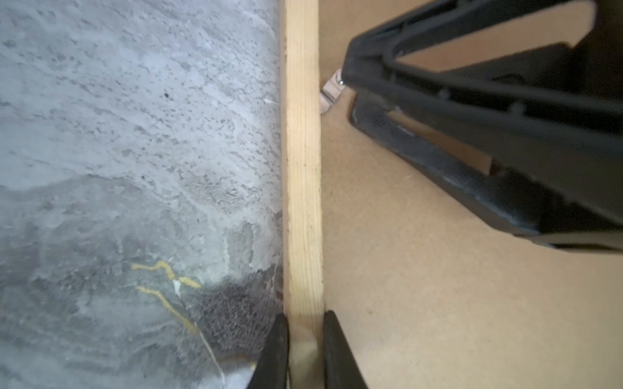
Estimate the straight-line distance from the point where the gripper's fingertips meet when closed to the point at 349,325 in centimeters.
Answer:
2.8

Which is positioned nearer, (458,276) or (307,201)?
(307,201)

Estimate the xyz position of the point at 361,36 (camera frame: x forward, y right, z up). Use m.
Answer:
(0.072, 0.018, 0.050)

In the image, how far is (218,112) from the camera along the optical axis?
3.93 inches

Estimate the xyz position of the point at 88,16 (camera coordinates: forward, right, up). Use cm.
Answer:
(9.0, -8.9, 7.2)

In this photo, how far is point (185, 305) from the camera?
0.096m

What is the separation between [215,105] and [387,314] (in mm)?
126

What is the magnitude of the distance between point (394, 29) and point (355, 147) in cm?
4.8

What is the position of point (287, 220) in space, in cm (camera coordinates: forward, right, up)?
(8.7, -0.7, -0.7)

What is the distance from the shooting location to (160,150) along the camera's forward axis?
95 mm

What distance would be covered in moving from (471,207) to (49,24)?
18.2 centimetres

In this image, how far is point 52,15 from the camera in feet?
0.287

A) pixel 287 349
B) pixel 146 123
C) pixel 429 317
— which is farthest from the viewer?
pixel 429 317

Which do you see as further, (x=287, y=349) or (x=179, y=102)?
(x=179, y=102)

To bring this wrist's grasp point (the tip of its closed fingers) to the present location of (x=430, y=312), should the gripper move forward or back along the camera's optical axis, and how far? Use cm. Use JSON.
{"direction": "forward", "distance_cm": 2.0}

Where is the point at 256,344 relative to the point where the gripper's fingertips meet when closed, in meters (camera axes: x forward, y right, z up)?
(0.008, -0.022, -0.011)

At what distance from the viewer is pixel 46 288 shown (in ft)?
0.282

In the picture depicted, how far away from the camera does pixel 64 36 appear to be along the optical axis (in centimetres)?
8.8

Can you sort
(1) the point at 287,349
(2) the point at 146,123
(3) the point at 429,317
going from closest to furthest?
1. (1) the point at 287,349
2. (2) the point at 146,123
3. (3) the point at 429,317

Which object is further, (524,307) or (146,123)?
(524,307)

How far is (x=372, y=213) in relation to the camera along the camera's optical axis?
0.110 metres

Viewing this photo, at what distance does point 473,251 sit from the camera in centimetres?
11.8

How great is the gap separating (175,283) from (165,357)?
0.030 metres

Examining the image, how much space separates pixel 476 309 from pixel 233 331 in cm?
12.7

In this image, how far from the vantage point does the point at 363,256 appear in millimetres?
109

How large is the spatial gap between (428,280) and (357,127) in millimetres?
83

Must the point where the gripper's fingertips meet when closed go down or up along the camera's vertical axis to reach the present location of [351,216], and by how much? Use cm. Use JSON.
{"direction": "up", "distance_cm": 4.4}
